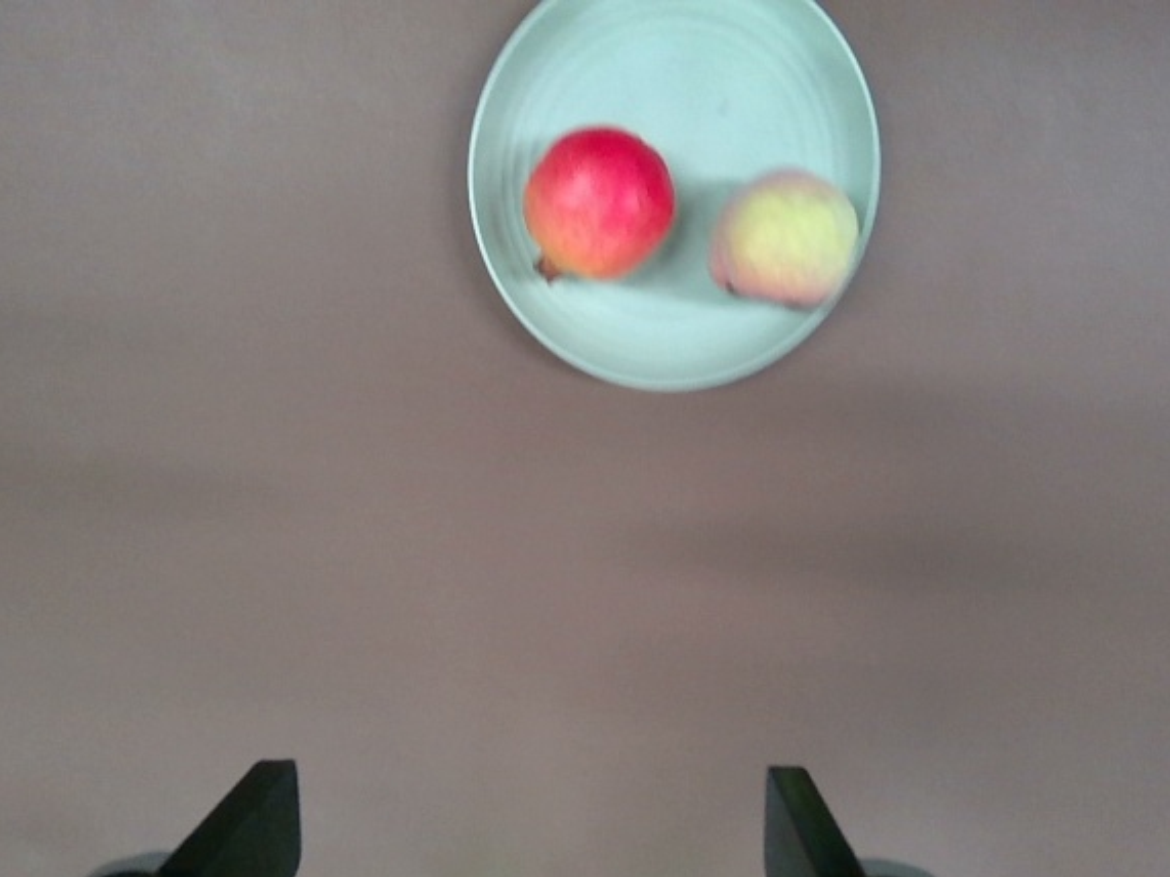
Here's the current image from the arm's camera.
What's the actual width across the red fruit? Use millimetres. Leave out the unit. 76
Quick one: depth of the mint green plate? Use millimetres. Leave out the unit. 434
